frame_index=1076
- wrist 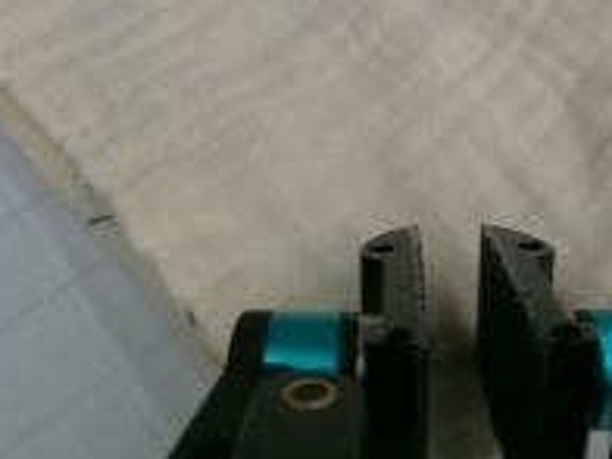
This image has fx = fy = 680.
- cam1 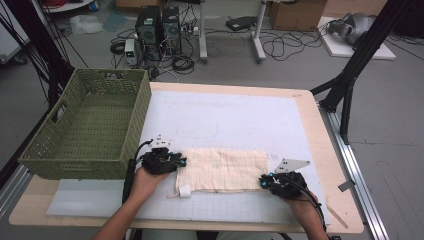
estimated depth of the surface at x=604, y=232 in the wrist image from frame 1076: 12 cm
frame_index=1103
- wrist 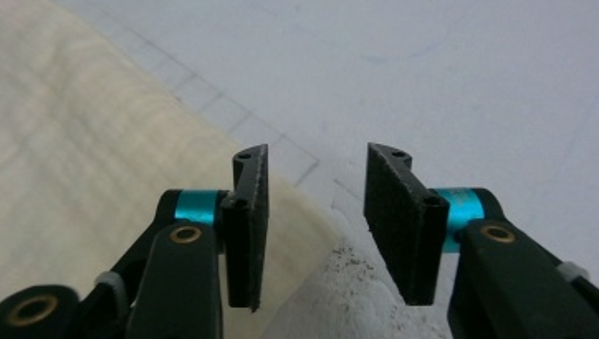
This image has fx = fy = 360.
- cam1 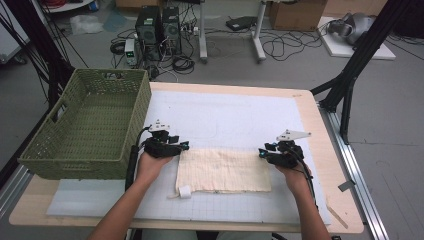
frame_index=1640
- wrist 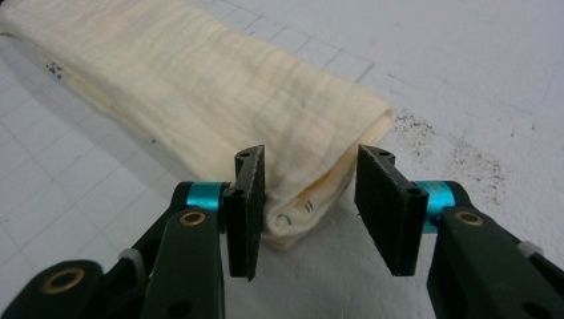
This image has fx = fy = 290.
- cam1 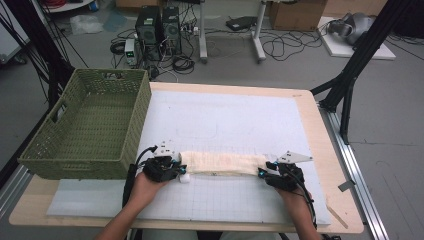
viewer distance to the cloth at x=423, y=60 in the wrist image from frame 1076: 14 cm
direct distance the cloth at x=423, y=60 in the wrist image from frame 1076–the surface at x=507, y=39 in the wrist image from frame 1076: 2 cm
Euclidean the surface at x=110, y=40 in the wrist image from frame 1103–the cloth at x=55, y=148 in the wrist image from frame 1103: 7 cm
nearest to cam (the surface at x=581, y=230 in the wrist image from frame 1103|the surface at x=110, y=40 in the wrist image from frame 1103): the surface at x=581, y=230 in the wrist image from frame 1103
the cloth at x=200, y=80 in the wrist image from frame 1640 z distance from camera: 14 cm
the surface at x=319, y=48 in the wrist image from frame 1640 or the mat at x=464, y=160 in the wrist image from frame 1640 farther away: the surface at x=319, y=48 in the wrist image from frame 1640
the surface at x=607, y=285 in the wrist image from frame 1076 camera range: 11 cm
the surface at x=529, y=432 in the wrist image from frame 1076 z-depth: 7 cm
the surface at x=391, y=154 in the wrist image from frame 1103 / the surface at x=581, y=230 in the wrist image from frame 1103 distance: 9 cm
